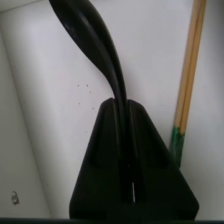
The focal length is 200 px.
Compute the depth of the drawer floor @ 52,112 in camera coordinates. (in inches)
Answer: 8.7 inches
Compute the depth of the point at 173,144 in camera coordinates. (in inches)
Answer: 8.4 inches
What depth would a depth sensor at the camera report for the point at 40,42? (in inches)
Answer: 8.8 inches
If you measured straight from the drawer floor @ 52,112 to the point at 164,38 with a ruler, what would you get? (in inches)
Answer: 5.8 inches
Report the depth value at the point at 29,63. (in inches)
Answer: 8.8 inches
The point at 164,38 closer than 4 inches to the lens? (Y/N)
Answer: N
Please report the distance between the lens and the point at 212,78. (in inches)
Answer: 8.8 inches
